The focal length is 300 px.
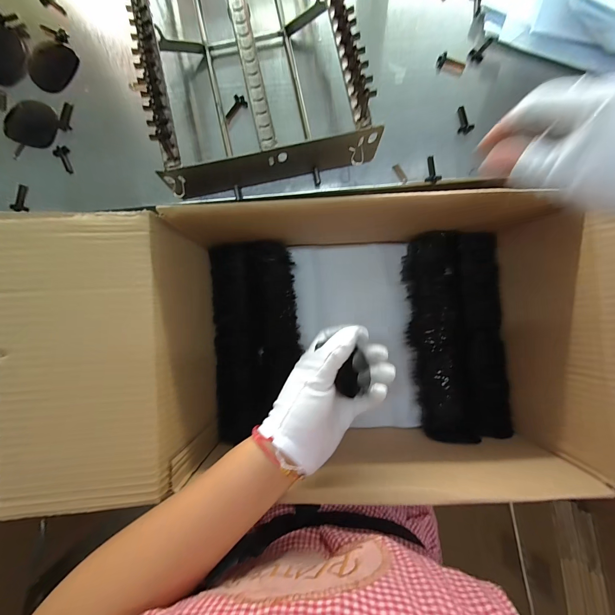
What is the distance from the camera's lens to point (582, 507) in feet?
2.199

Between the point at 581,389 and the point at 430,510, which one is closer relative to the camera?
the point at 581,389

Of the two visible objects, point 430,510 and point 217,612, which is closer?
point 217,612

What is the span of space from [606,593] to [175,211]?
3.676 ft

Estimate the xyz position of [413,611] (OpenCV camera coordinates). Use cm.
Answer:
(5.9, 17.0, 17.0)

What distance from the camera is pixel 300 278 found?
45.0 cm

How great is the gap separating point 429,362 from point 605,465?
0.189 meters

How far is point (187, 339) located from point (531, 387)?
41.0 cm

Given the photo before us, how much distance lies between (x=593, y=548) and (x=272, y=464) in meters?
0.884

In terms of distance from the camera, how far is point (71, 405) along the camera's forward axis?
1.054 feet

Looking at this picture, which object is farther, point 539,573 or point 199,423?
point 539,573

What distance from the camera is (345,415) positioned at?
284 mm

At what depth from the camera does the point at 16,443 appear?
27.6cm

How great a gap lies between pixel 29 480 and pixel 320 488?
0.275m

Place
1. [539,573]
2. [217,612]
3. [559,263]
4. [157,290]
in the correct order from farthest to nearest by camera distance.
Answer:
[539,573] > [559,263] > [157,290] > [217,612]

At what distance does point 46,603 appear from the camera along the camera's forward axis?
0.209 metres

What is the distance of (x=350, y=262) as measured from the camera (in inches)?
17.98

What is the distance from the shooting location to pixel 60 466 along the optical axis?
12.12 inches

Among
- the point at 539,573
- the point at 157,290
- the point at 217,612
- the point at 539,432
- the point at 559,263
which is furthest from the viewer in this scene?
the point at 539,573

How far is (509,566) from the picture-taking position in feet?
2.542

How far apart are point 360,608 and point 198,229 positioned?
332mm

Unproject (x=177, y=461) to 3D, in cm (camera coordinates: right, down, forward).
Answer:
(-12.8, 15.2, 29.9)

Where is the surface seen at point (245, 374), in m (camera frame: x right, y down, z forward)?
(-0.085, 0.092, 0.413)
